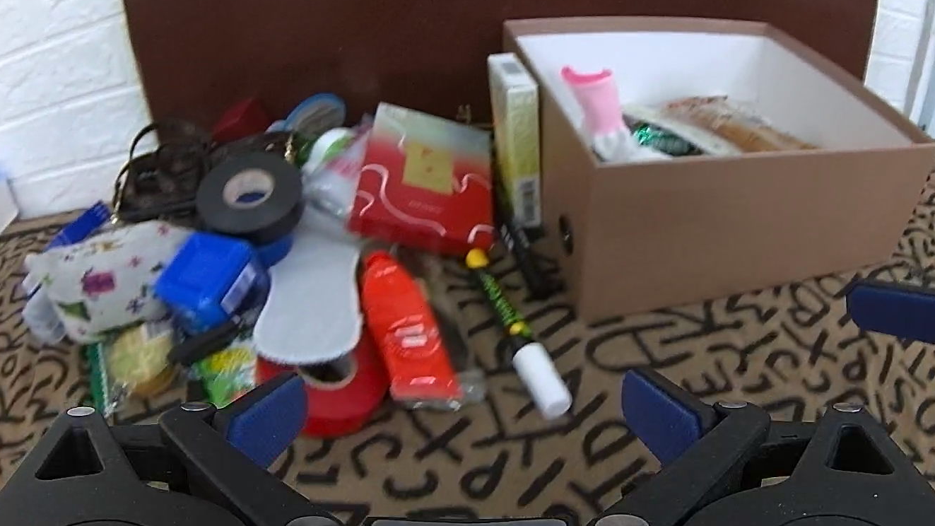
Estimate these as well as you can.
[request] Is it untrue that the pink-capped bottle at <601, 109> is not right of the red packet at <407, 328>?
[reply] yes
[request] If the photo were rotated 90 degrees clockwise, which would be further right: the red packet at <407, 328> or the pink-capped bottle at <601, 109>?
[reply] the pink-capped bottle
